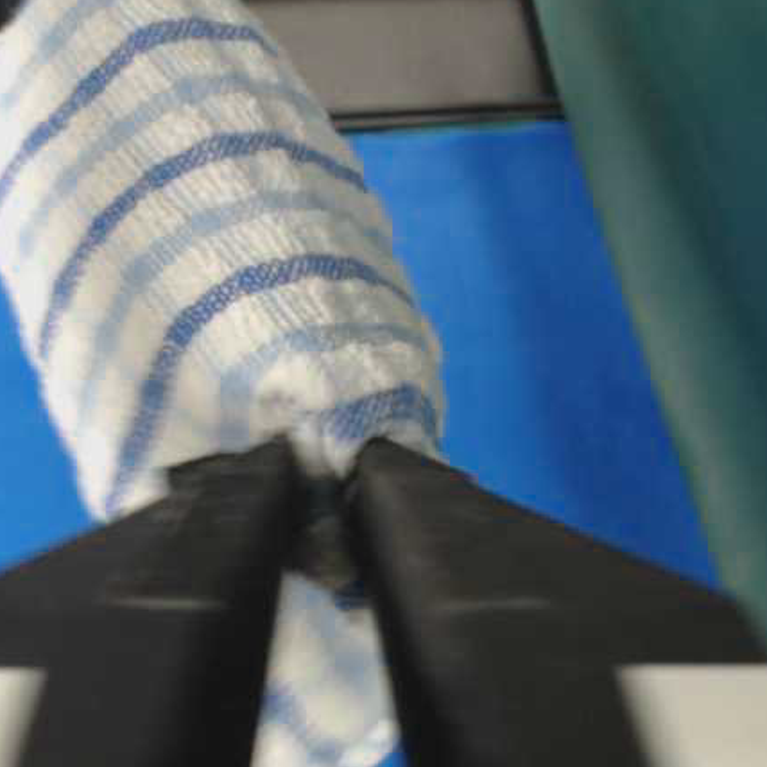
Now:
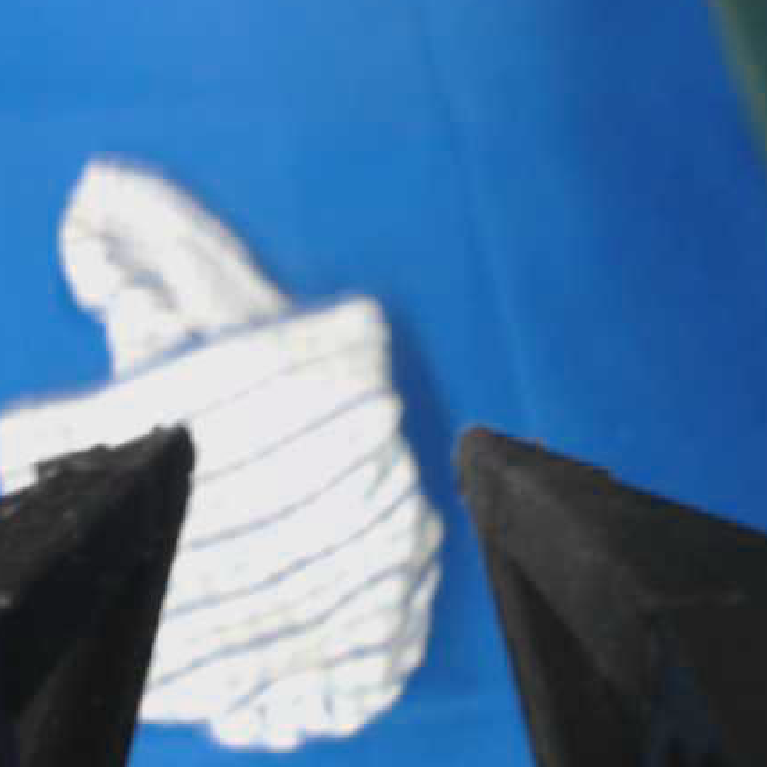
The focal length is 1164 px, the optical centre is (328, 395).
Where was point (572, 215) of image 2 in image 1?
[495, 454]
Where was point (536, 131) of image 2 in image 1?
[466, 385]
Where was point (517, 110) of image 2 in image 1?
[450, 367]
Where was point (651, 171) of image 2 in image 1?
[559, 417]
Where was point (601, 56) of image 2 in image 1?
[518, 324]
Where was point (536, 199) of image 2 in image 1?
[466, 440]
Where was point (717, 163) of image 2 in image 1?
[613, 412]
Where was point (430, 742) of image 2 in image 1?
out of view
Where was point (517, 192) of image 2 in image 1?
[450, 434]
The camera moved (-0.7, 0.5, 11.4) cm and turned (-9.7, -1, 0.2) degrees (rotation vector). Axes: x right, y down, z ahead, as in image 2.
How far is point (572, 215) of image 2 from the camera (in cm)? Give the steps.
Match in image 1: (495, 454)
Lens distortion: small
Without the rotation = (495, 454) rotated by (9.7, 1, -0.2) degrees = (517, 255)
Shift in x = 517 - 572 = -55 px
Pixels from centre = 517 - 328 = 189 px
Depth = (focal length * move right - pixels from centre * move ahead) / shift = (1164 * (-0.7) - 189 * 11.4) / (-55) = (-814.8 - 2154.6) / (-55) = -2969.4 / (-55) = 54.0 cm
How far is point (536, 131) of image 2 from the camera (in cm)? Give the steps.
Match in image 1: (466, 385)
Lens distortion: small
Without the rotation = (466, 385) rotated by (9.7, 1, -0.2) degrees = (489, 185)
Shift in y = 185 - 131 = 54 px
Pixels from centre = 185 - 395 = -210 px
Depth = (focal length * move down - pixels from centre * move ahead) / shift = (1164 * 0.5 - (-210) * 11.4) / 54 = (582 - (-2394)) / 54 = 2976 / 54 = 55.1 cm
